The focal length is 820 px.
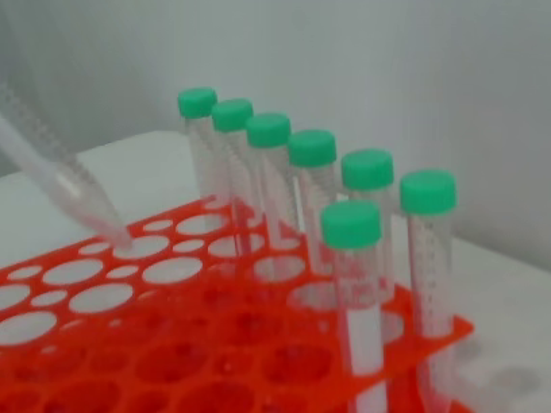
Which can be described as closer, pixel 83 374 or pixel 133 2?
pixel 83 374

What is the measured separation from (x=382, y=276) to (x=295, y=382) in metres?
0.063

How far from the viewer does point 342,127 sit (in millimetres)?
578

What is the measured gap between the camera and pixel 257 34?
616 millimetres

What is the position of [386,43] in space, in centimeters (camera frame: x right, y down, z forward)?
(7.0, -10.3, 51.5)

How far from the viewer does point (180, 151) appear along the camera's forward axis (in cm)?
70.6

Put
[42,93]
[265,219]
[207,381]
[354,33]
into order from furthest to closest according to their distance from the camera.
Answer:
[42,93], [354,33], [265,219], [207,381]

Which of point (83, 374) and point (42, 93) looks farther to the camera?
point (42, 93)

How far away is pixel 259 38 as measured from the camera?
2.017 feet

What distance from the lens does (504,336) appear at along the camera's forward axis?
0.402 m

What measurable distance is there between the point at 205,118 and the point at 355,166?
137 mm

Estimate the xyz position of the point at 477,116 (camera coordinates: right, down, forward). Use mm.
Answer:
(119, -53, 477)

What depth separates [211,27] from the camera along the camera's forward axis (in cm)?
65.9

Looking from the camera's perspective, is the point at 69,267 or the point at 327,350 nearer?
the point at 327,350

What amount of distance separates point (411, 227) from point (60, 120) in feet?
2.376

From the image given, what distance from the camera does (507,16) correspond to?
1.435 feet

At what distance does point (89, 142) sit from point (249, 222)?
53.6 centimetres

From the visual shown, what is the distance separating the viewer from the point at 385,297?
0.347 m

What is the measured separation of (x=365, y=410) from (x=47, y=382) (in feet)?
0.401

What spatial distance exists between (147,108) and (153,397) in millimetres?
514

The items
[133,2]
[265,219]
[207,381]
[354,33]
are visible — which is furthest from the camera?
[133,2]

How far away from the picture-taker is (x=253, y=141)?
381 millimetres

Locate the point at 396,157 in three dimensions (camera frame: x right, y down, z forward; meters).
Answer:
(0.081, -0.033, 0.544)
